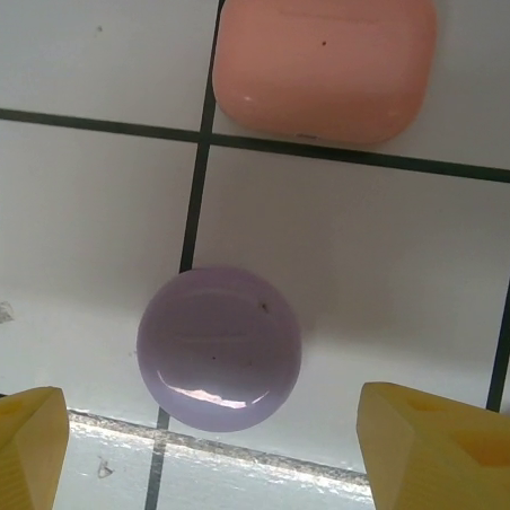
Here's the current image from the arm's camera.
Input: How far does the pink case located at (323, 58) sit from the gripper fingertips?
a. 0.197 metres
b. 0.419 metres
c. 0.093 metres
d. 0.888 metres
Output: c
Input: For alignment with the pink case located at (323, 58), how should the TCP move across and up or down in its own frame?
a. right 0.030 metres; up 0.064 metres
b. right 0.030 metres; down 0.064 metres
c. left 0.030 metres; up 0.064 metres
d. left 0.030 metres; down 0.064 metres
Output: a
